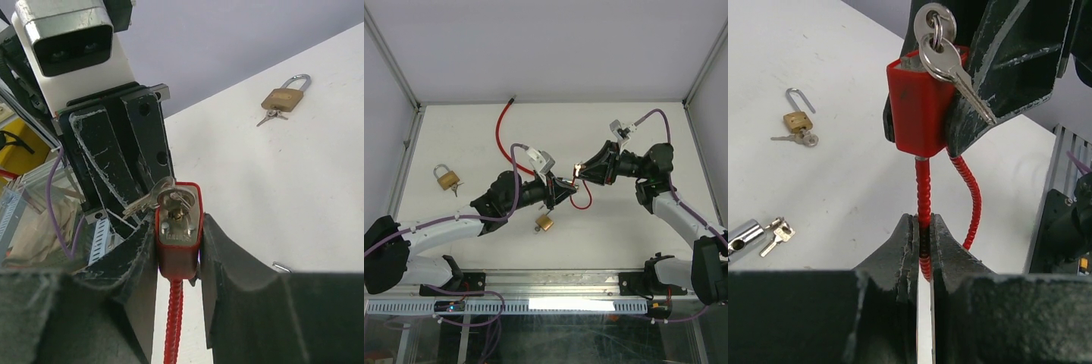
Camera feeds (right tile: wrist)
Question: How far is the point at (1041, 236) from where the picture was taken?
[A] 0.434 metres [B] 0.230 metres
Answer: [A] 0.434 metres

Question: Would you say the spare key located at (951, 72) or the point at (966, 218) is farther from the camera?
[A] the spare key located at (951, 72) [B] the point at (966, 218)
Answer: [B] the point at (966, 218)

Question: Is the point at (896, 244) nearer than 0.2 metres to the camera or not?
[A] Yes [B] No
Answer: [A] Yes

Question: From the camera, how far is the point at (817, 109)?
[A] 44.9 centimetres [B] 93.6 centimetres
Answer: [A] 44.9 centimetres

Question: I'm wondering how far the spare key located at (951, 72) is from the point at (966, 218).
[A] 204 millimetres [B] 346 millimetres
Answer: [B] 346 millimetres

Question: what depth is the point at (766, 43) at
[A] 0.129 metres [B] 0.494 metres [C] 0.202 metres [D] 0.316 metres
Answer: [B] 0.494 metres

